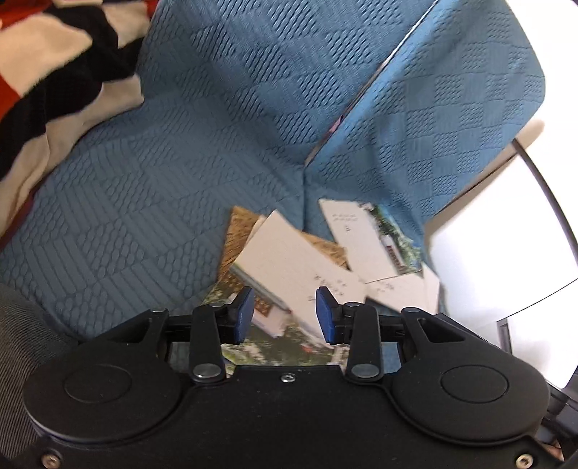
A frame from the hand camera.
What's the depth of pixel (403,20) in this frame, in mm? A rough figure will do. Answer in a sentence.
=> From the viewpoint of this photo, pixel (403,20) is 290 millimetres away.
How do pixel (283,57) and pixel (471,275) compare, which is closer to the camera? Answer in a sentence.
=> Looking at pixel (283,57) and pixel (471,275), what sits nearer the lens is pixel (283,57).
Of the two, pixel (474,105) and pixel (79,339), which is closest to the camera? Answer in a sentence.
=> Between pixel (474,105) and pixel (79,339), the lens is nearest to pixel (79,339).
